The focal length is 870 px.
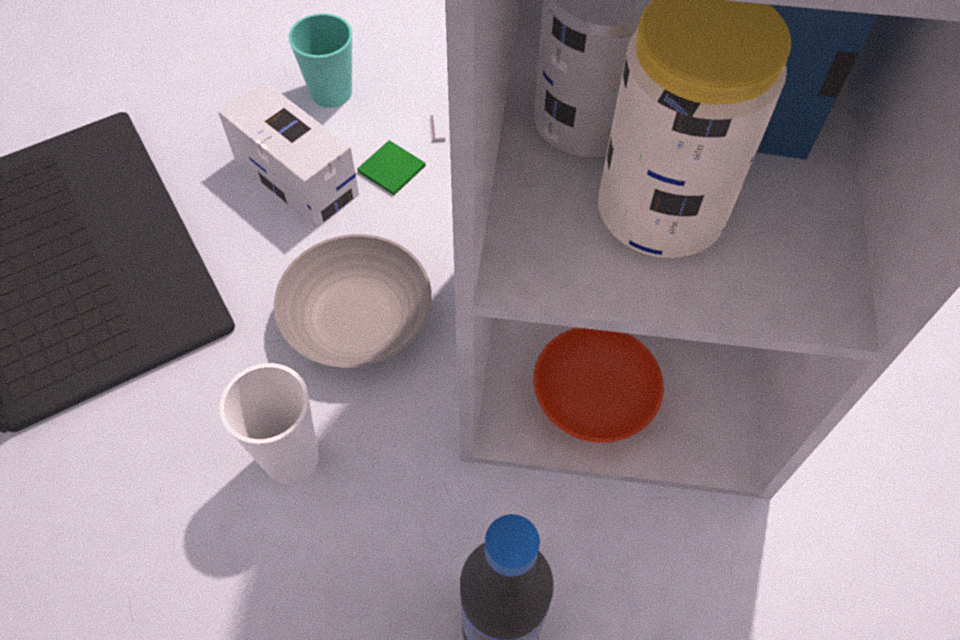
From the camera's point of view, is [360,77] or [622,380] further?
[360,77]

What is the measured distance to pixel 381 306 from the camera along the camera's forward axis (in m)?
0.816

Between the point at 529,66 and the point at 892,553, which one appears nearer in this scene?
the point at 529,66

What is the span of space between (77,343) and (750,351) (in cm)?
60.9

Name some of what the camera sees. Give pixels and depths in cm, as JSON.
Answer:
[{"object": "laptop", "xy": [93, 272], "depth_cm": 82.3}, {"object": "box", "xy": [290, 153], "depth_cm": 82.2}]

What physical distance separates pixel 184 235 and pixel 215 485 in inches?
10.20

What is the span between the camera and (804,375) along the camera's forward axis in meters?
0.641

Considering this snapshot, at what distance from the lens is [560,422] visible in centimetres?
73.2

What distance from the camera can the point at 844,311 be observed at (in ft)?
1.714

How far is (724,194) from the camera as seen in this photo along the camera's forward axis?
0.490 meters

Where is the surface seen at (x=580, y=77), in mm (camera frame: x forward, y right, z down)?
(520, 60, -145)

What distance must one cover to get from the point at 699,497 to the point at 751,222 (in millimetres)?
272

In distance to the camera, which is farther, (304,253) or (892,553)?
(304,253)

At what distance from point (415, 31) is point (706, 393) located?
0.547 m

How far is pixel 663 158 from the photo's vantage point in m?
0.463

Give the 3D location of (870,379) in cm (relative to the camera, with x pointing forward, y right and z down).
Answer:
(53.6, 24.1, 3.7)

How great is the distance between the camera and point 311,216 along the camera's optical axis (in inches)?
33.62

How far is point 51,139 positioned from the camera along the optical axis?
2.982 feet
